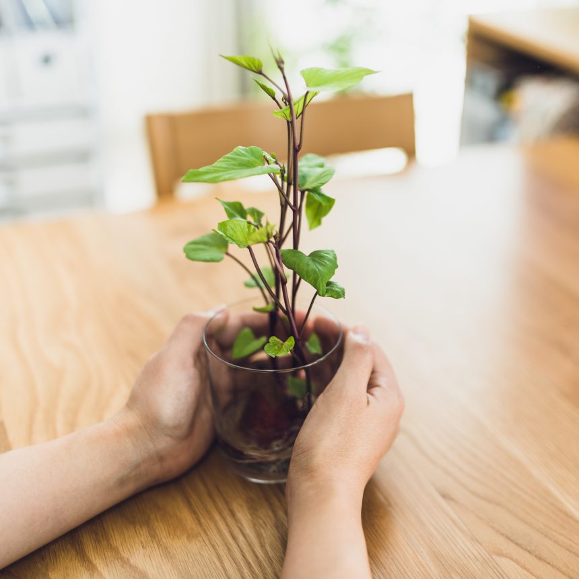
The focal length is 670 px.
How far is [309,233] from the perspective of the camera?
1107mm

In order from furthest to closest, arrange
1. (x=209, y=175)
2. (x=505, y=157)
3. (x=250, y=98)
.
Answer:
1. (x=250, y=98)
2. (x=505, y=157)
3. (x=209, y=175)

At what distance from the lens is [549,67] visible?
213 cm

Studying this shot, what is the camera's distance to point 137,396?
670mm

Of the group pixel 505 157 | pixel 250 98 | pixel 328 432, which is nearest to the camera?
pixel 328 432

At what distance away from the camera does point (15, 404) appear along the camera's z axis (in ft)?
2.50

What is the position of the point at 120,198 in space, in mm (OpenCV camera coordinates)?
(-822, -445, 3279)

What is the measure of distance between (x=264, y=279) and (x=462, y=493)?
0.94ft

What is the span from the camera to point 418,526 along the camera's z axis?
0.61m

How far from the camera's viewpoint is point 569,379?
0.79m

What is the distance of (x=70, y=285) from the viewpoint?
991mm

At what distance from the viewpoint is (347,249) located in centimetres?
107

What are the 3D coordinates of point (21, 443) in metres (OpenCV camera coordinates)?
(-0.28, 0.16, 0.70)

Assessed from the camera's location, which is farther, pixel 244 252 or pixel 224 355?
pixel 244 252

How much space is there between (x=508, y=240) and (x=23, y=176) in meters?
2.20

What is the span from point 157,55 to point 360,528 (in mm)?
2780

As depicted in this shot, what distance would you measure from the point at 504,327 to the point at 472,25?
159cm

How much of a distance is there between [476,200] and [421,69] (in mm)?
2068

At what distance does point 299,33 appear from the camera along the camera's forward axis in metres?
3.01

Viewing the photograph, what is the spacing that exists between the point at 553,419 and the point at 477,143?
1.65m

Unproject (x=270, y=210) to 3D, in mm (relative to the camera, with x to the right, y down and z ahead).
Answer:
(-33, -137, 1166)

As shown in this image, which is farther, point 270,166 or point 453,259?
point 453,259

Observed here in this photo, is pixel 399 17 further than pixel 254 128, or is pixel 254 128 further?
pixel 399 17
